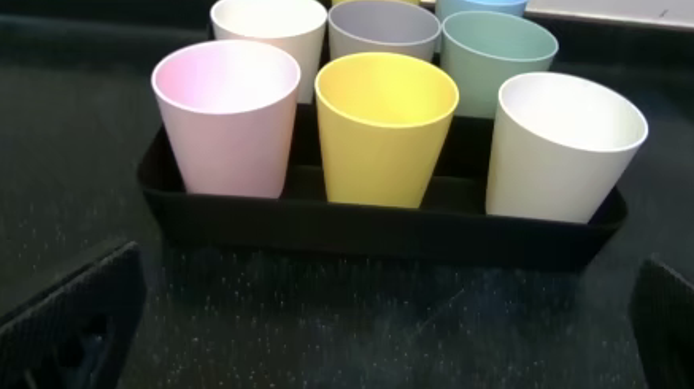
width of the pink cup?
0.064 m
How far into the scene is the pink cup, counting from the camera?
0.296 m
